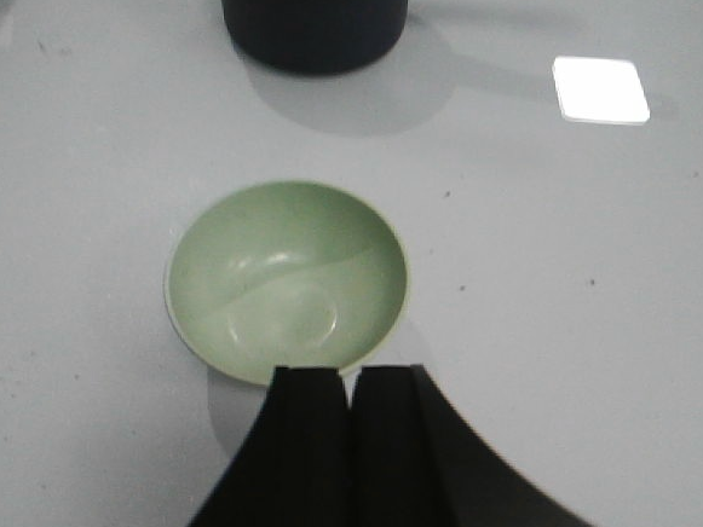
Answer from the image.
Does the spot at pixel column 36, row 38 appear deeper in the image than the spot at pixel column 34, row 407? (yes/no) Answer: yes
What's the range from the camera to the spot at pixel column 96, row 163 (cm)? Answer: 43.3
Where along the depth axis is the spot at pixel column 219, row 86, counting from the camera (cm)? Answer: 48.4
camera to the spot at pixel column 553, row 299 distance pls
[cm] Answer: 39.7
